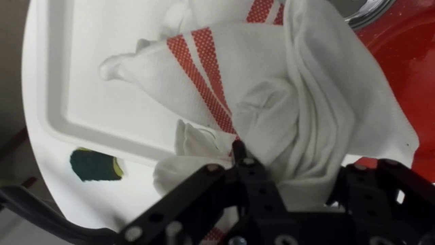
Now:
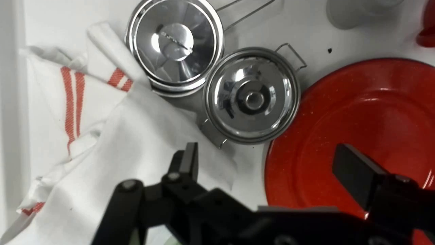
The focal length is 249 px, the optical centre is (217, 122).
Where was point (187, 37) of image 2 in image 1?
out of view
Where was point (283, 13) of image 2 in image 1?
out of view
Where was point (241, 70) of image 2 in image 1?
out of view
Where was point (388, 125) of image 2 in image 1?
out of view
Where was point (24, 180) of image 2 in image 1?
[69, 23]
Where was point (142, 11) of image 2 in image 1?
out of view
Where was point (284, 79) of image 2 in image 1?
out of view
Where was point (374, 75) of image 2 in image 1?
out of view
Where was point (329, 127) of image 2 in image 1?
[411, 38]
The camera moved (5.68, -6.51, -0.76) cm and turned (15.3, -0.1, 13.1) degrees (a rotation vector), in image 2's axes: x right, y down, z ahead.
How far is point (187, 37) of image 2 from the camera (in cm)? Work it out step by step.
In image 1: out of view, so can't triangulate
Depth ~ 24.9 cm
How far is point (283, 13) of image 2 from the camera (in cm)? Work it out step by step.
In image 1: out of view, so can't triangulate
Depth ~ 26.5 cm
